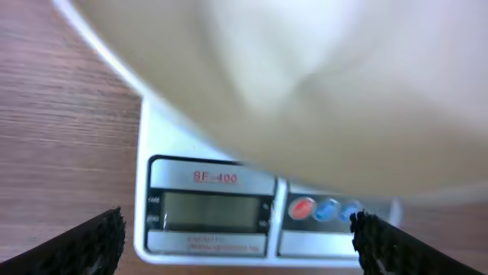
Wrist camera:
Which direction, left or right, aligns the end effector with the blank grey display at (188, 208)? left
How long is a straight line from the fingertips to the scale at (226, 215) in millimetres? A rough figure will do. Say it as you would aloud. forty millimetres
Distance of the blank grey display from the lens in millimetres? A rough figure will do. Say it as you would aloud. one hundred thirty millimetres
